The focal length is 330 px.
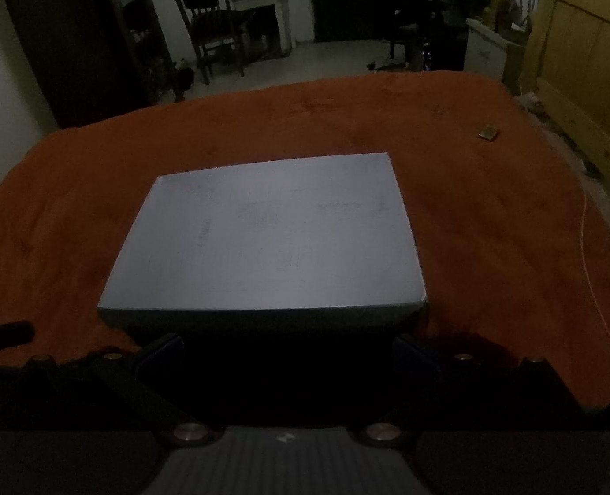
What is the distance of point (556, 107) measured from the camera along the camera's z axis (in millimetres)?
772

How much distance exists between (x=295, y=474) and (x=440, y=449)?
1.04 inches

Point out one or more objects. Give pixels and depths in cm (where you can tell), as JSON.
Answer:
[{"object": "thin cord", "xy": [582, 244]}, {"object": "wooden headboard", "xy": [585, 64]}, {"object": "chair", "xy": [210, 24], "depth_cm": 254.5}]

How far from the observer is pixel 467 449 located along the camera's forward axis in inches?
1.81

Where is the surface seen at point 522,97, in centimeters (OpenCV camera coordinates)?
(77.1, -54.3, 88.8)

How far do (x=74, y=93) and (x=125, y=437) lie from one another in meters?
2.110

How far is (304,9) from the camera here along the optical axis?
9.354 feet

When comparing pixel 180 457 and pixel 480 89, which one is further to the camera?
pixel 480 89

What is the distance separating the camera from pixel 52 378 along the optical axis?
62 millimetres

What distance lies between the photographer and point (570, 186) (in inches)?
20.65

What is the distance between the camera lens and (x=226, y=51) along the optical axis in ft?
9.522

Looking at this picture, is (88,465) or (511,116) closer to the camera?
(88,465)

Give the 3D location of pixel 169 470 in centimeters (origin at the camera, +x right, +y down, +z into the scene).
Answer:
(-2.2, 3.6, 4.1)

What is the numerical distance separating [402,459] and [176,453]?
1.57 inches

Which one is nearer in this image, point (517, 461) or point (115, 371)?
point (517, 461)

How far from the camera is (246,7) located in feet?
8.464

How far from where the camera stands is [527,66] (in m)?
0.853
